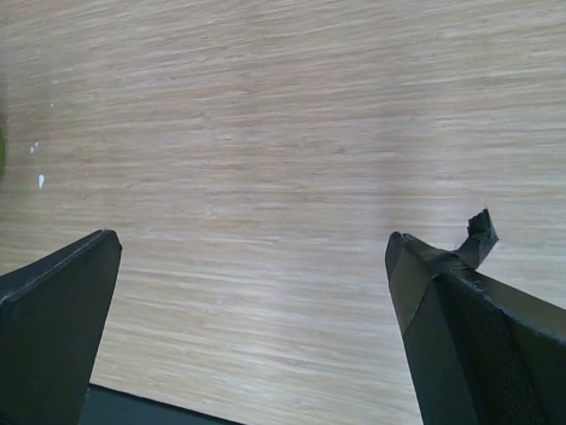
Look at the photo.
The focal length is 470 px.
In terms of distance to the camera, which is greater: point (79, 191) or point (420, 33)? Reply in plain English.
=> point (79, 191)
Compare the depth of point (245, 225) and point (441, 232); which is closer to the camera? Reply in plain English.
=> Point (441, 232) is nearer the lens.
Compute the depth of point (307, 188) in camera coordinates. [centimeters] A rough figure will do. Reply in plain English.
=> I'd say 40 cm.
